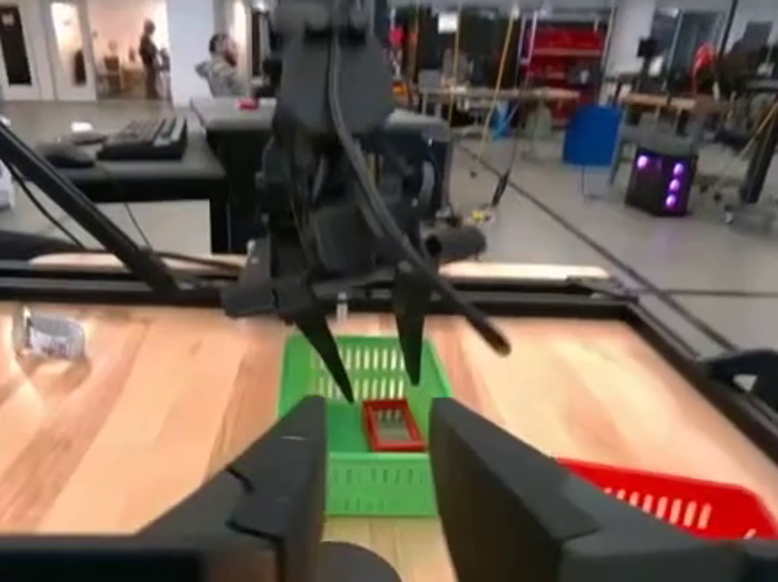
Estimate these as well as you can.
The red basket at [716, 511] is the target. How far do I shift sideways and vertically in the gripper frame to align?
right 0.20 meters, then down 0.14 meters
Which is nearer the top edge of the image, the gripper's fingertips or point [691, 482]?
the gripper's fingertips
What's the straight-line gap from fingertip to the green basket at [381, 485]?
approximately 0.24 meters
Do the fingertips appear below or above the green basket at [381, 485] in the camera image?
above
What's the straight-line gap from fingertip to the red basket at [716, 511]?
approximately 0.29 meters
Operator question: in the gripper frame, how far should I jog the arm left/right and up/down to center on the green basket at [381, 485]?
right 0.02 meters, then down 0.15 meters
